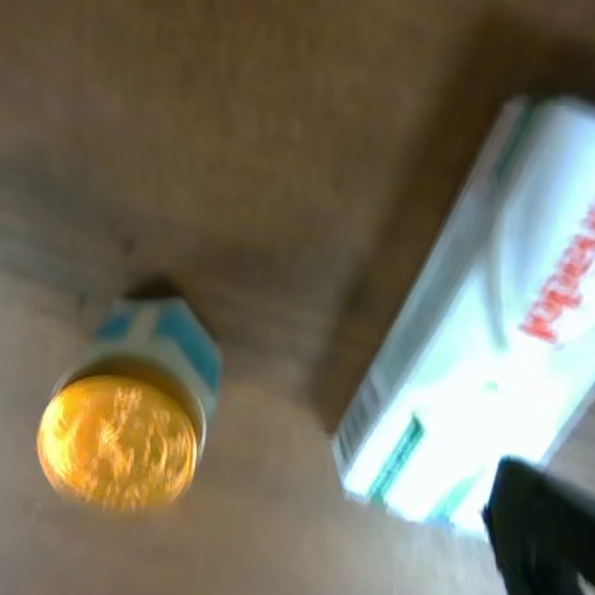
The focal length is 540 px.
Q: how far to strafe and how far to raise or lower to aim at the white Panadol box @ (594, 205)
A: right by 87 millimeters, up by 36 millimeters
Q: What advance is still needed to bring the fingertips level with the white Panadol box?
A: approx. 54 millimeters
